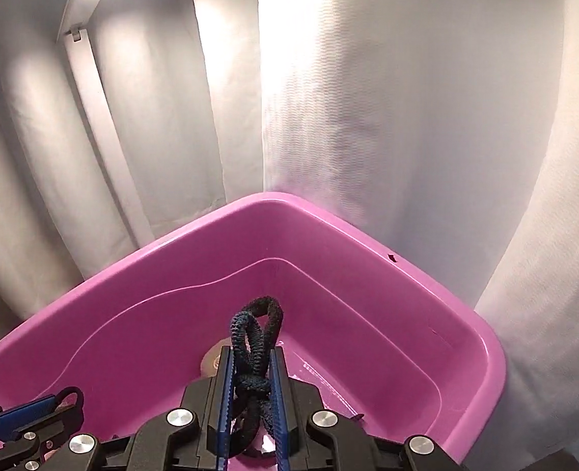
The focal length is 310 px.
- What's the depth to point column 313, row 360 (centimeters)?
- 33.5 centimeters.
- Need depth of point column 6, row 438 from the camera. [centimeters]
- Depth: 9.3 centimeters.
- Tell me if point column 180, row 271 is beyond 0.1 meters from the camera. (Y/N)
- Y
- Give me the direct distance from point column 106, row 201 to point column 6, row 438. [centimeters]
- About 35.9 centimeters apart.
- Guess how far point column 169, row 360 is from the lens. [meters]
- Close to 0.283 meters.
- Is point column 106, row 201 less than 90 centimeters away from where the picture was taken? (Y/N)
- Y
